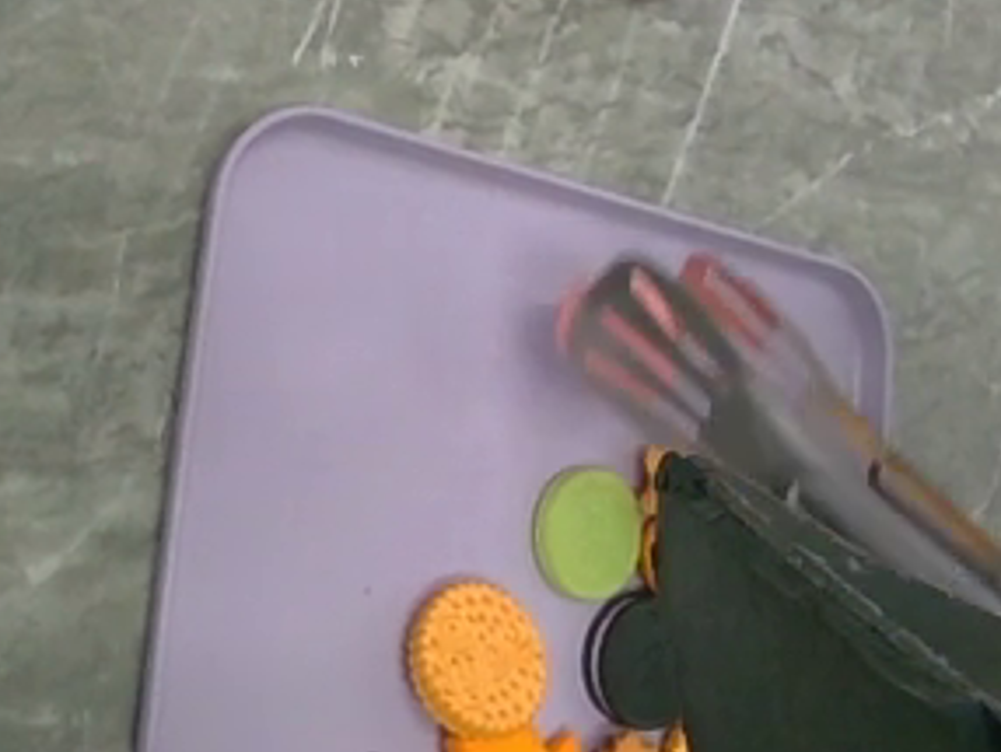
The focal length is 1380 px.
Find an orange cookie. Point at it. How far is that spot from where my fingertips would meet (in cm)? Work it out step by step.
Where the fingertips would meet: pixel (276, 476), depth ≈ 14.9 cm
Orange cookie: pixel (470, 645), depth ≈ 42.1 cm
Ahead = object depth - fingertip depth = 42.1 - 14.9 = 27.2 cm
Right of the fingertips ≈ 4.9 cm
Down from the fingertips ≈ 8.4 cm
Total distance = sqrt(ahead^2 + right^2 + down^2) = sqrt(27.2^2 + 4.9^2 + 8.4^2) = 28.9 cm
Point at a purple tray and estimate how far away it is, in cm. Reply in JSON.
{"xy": [386, 407], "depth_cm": 43.0}
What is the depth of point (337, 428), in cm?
42.0
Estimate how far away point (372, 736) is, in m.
0.42
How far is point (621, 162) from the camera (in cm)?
49.6
